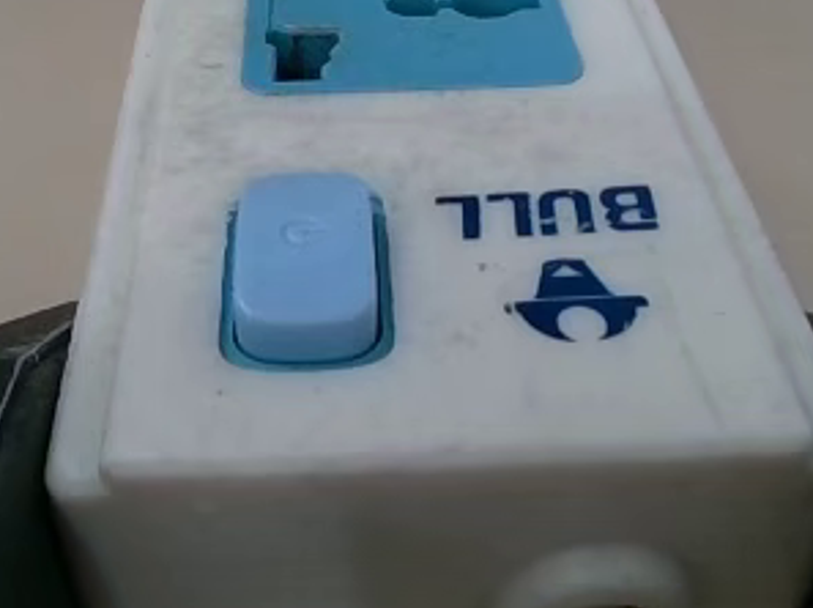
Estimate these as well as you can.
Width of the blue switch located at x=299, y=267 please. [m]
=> Close to 0.012 meters.
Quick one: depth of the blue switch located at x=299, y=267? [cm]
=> About 7.7 centimeters from the camera.
